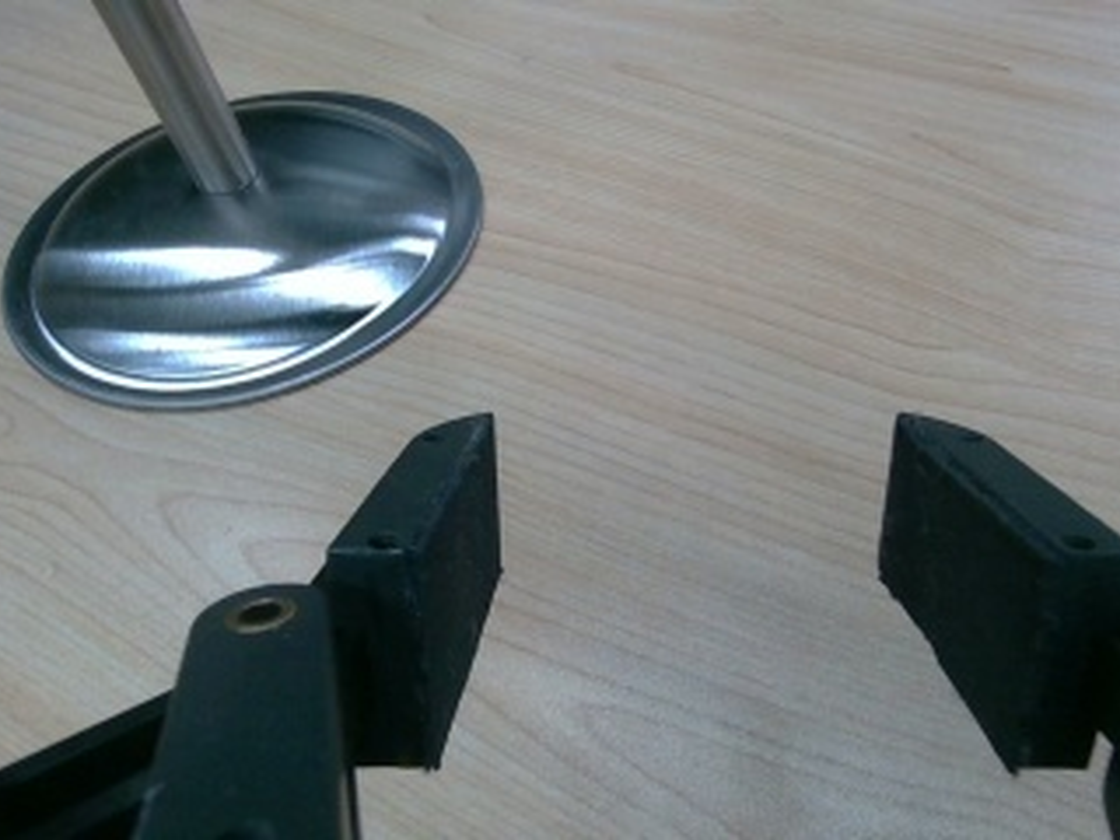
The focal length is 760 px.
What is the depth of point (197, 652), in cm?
6.0
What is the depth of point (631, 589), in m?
0.171
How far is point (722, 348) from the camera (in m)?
0.212
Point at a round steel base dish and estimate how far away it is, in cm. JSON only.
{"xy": [194, 299], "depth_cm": 21.8}
